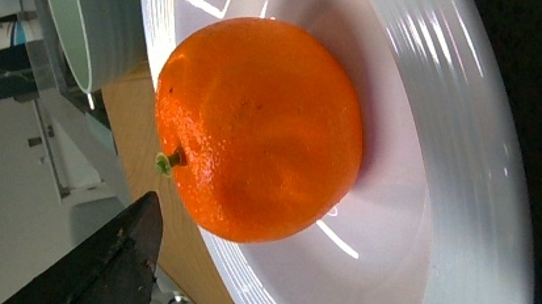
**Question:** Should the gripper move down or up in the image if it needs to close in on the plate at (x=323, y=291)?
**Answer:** down

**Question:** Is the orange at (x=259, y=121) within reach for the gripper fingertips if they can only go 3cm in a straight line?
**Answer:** no

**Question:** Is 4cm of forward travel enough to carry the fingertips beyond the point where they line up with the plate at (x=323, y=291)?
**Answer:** no

